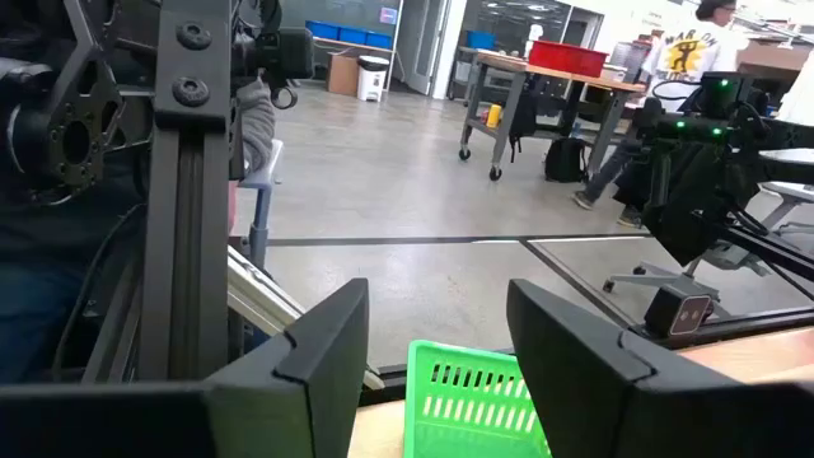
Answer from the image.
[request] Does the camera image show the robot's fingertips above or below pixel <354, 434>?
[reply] above
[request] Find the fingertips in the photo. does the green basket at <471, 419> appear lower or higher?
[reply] lower
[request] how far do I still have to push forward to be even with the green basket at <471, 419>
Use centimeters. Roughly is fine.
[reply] 12 cm
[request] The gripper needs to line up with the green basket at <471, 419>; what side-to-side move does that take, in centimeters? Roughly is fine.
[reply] right by 3 cm
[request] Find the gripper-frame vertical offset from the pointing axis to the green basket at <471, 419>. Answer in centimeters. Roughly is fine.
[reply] down by 16 cm
